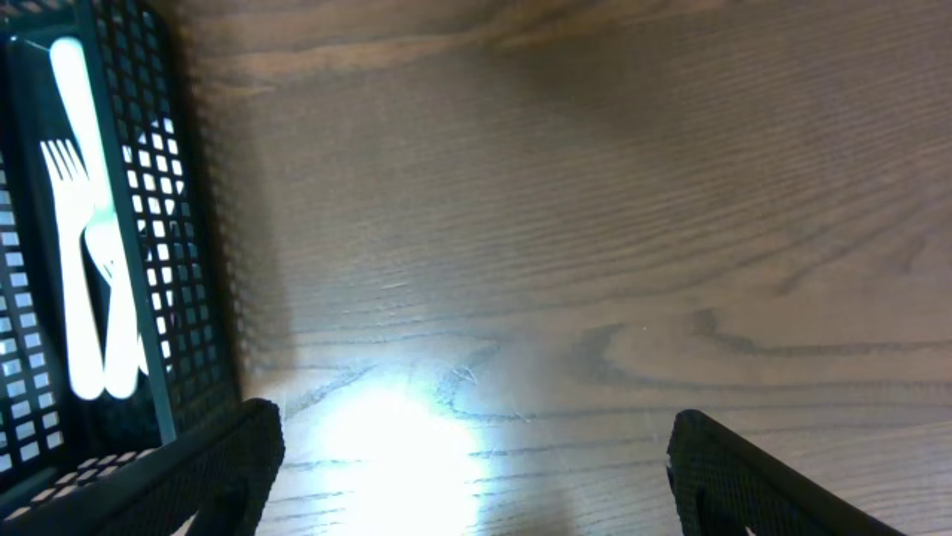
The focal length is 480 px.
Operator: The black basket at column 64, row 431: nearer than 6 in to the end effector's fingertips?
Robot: Nope
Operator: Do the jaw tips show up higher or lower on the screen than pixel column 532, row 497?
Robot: Higher
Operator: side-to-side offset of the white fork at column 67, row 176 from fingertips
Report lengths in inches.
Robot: left 10
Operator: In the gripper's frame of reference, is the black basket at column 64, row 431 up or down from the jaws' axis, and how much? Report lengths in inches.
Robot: down 6
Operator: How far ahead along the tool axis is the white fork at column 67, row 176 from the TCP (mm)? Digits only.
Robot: 211
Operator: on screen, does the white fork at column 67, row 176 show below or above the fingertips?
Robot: Above
